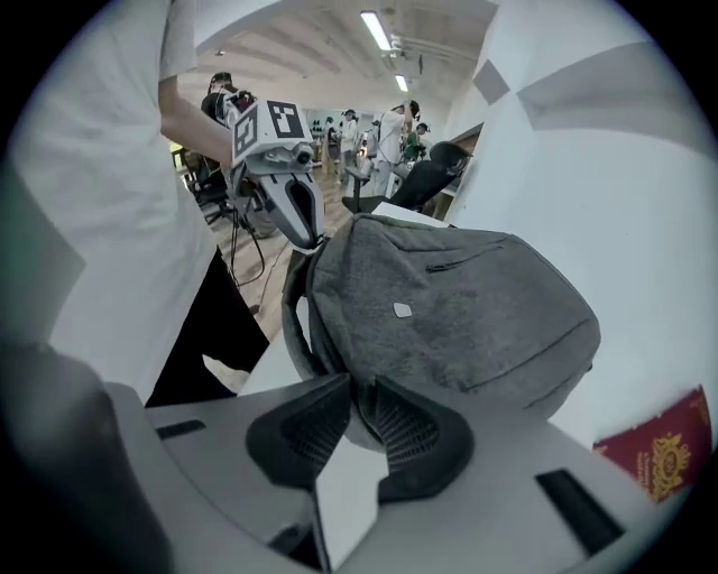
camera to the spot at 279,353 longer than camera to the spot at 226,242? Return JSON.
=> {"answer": false}
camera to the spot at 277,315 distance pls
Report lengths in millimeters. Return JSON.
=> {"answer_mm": 1085}
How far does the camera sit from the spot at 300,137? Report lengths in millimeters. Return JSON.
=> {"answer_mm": 165}
